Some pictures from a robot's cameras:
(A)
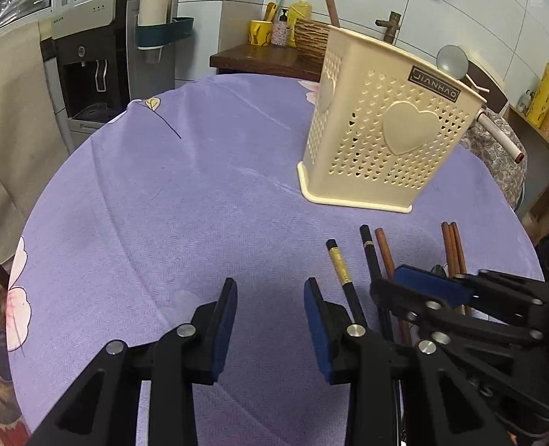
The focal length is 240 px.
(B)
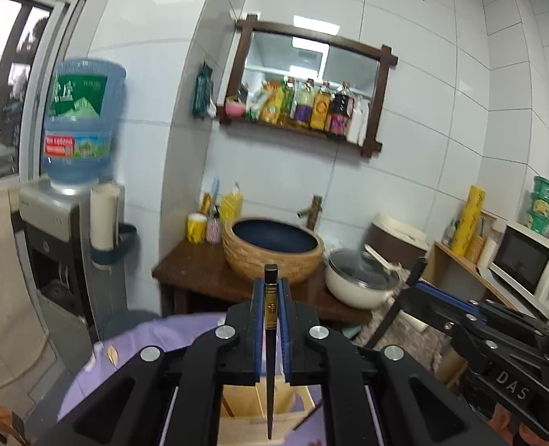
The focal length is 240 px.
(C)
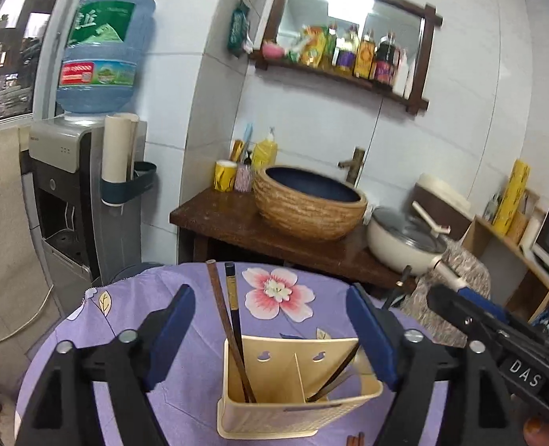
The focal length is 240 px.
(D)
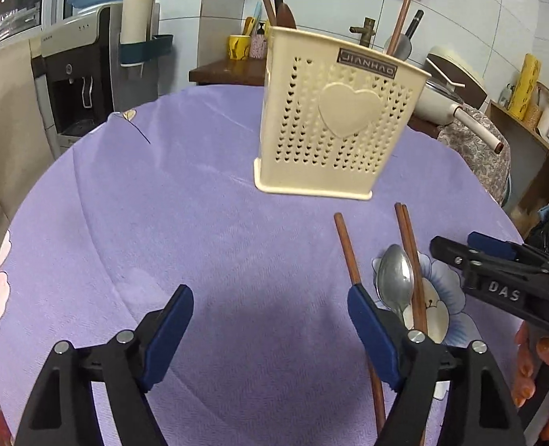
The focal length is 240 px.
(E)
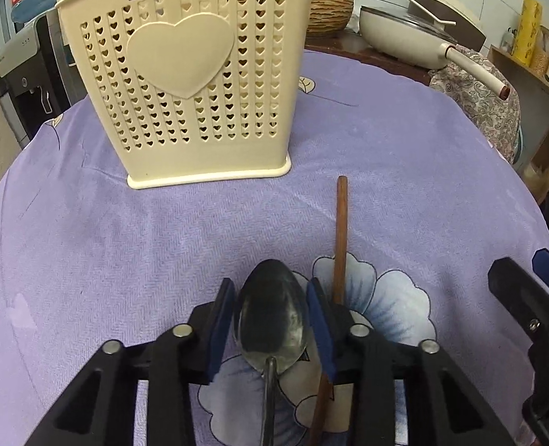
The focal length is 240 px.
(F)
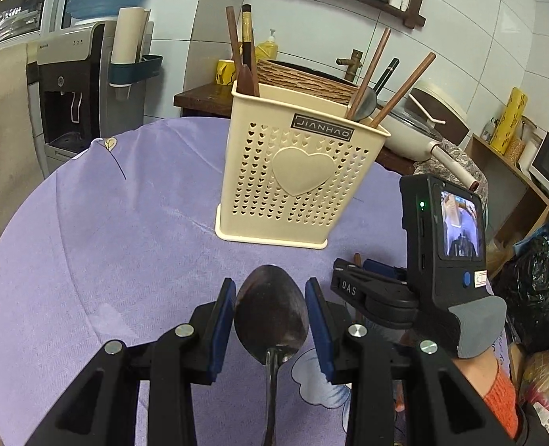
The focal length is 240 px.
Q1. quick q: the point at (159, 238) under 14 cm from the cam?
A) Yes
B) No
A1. B

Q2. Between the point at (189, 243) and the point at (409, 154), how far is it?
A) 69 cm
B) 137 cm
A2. A

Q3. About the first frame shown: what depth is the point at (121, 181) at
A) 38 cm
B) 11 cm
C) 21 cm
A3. C

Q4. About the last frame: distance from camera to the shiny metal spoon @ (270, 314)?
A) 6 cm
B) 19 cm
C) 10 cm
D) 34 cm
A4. C

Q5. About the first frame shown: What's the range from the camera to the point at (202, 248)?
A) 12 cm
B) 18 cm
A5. B

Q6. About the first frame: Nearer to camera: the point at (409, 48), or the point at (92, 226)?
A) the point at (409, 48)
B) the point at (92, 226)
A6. B

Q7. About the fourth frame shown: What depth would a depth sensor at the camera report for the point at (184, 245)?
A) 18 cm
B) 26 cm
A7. A

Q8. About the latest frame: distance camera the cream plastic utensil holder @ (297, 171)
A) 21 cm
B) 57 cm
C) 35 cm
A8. A

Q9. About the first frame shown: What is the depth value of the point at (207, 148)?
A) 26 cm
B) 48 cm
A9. A

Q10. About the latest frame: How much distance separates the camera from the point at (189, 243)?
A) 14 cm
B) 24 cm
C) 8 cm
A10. B

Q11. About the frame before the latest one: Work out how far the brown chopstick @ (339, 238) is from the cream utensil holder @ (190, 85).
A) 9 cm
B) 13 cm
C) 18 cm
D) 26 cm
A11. B

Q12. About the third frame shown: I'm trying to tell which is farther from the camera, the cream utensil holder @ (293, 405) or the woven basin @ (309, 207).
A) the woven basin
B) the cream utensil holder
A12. A

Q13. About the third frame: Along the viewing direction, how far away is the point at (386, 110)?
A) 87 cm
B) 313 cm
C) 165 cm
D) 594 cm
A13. A

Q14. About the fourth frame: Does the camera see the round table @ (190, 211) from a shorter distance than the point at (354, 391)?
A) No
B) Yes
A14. A

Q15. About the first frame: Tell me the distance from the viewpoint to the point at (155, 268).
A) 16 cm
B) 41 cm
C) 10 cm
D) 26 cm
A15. A

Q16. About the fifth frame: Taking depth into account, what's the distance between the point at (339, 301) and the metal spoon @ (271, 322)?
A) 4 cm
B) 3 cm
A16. A

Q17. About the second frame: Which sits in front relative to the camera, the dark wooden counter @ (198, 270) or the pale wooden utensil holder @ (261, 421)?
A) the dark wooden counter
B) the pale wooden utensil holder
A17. B

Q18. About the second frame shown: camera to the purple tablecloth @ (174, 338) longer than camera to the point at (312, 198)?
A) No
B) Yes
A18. A

